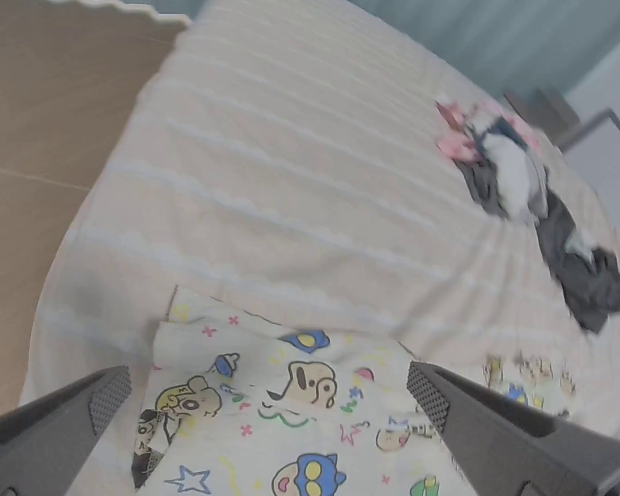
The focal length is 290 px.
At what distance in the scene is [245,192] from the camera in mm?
296

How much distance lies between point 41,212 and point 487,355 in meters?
0.909

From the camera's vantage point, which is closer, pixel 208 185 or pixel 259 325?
pixel 259 325

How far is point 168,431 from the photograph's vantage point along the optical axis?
5.75 inches

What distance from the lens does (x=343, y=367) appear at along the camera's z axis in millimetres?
223

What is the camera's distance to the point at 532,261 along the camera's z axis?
56.6 centimetres

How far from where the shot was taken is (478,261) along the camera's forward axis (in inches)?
17.55

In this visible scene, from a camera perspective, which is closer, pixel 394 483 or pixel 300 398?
pixel 300 398

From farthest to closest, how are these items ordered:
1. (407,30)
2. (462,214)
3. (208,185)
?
(407,30)
(462,214)
(208,185)

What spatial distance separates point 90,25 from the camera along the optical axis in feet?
2.690

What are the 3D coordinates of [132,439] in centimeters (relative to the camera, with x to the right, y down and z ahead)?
(-11.6, 13.5, 16.0)

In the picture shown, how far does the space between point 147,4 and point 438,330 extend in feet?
5.450

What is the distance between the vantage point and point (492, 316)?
403 mm

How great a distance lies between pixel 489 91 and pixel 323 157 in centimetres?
180.4

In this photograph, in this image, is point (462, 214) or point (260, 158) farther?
point (462, 214)

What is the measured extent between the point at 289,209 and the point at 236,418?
0.209 metres

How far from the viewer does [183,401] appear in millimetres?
152

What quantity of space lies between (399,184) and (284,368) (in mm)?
334

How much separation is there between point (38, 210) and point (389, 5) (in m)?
1.557

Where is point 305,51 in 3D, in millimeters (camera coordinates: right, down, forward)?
(0, -383, 506)

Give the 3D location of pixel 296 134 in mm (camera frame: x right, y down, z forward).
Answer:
(-16, -151, 374)

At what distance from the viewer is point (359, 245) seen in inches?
13.30

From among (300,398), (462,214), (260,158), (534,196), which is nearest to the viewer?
(300,398)
